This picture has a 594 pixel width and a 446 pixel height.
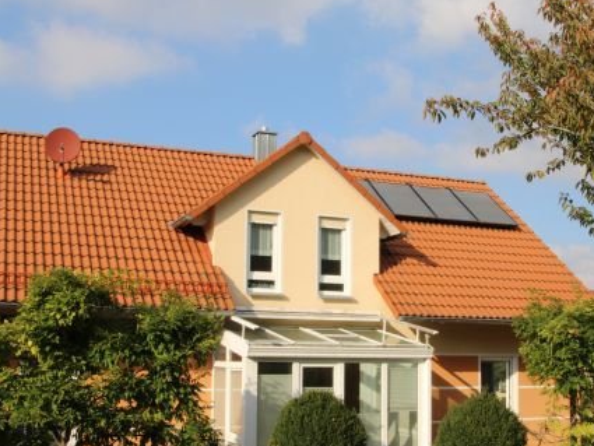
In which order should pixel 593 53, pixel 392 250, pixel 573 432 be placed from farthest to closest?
pixel 392 250 → pixel 573 432 → pixel 593 53

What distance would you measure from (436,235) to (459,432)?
6661 mm

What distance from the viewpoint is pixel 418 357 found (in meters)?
18.0

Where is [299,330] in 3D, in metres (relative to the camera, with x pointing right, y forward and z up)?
(0.06, 19.14, -2.15)

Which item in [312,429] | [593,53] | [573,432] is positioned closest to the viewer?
[593,53]

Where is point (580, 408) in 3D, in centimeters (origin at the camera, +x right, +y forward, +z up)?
(552, 1835, -362)

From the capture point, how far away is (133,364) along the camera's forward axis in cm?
1530

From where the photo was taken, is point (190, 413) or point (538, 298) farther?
point (538, 298)

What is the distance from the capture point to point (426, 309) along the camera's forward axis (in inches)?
767

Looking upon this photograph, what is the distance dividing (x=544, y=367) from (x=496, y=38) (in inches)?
294

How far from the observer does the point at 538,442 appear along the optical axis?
20.7m

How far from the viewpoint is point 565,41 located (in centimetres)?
1240

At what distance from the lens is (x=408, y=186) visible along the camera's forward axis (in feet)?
80.2

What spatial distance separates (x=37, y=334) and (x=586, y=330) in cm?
991

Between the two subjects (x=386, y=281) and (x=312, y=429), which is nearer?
(x=312, y=429)

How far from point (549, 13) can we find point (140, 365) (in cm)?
817

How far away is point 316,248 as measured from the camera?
20.1 metres

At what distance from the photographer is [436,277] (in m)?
20.9

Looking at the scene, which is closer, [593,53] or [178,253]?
[593,53]

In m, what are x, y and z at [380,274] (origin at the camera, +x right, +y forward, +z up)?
(1.80, 20.53, -1.11)

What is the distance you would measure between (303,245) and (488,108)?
799 cm

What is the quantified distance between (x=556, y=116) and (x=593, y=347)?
298 inches

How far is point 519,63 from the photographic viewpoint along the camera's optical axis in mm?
12966
